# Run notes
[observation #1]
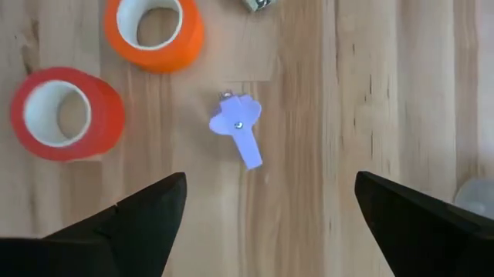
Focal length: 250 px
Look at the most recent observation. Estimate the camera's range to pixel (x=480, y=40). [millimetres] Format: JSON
{"value_mm": 190}
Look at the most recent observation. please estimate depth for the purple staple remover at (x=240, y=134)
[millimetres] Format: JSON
{"value_mm": 156}
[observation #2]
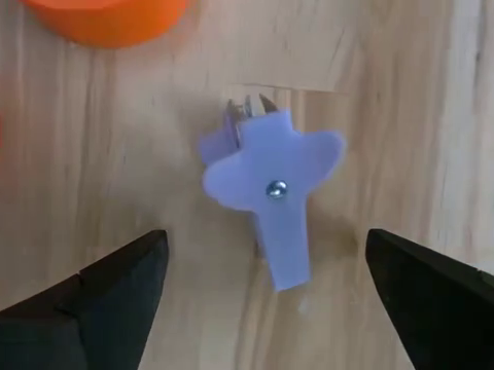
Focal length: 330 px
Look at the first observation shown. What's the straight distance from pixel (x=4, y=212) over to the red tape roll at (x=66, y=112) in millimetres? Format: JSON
{"value_mm": 89}
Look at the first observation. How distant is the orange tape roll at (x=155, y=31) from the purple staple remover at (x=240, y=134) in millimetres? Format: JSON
{"value_mm": 106}
